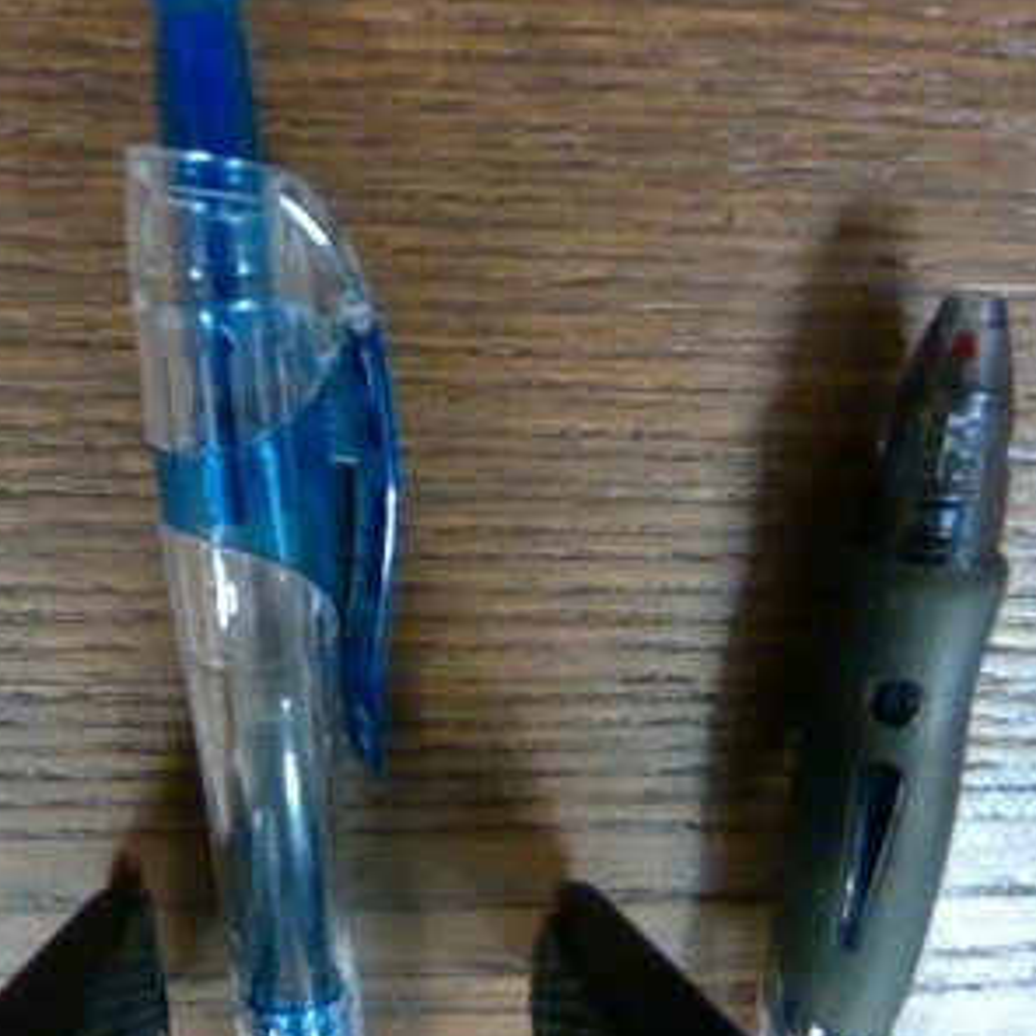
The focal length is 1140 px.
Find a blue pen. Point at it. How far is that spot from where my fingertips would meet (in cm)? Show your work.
Where the fingertips would meet: at (359, 944), depth ≈ 9.5 cm
Blue pen: at (250, 299), depth ≈ 6.9 cm
Forward = object depth − fingertip depth = 6.9 − 9.5 = -2.6 cm
Right of the fingertips ≈ -0.6 cm
Down from the fingertips ≈ -4.8 cm
Total distance = √(forward² + right² + down²) = √((-2.6)² + (-0.6)² + (-4.8)²) = 5.5 cm
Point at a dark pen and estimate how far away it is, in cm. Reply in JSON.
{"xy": [918, 579], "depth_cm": 7.6}
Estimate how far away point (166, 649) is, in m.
0.087
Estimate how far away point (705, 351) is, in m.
0.079
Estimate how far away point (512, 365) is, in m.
0.079
